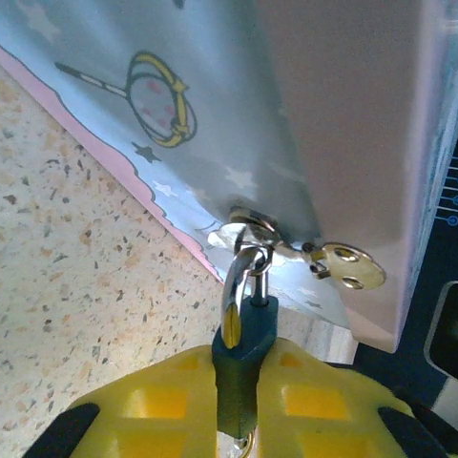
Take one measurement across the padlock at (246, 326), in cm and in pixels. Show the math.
True size ≈ 4.4 cm
Edges: (225, 432), (263, 247)
Apparent size = √((263 − 225)² + (432 − 247)²) = 189 px
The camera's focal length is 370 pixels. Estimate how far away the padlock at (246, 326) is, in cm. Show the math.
Distance = focal length × true size / apparent size = 370 × 4.4 / 189 = 8.6 cm
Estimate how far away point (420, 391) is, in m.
0.637
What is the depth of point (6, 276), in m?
0.083
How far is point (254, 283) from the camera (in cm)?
8.9
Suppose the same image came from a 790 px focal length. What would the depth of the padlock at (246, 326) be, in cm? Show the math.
Distance = focal length × true size / apparent size = 790 × 4.4 / 189 = 18.4 cm
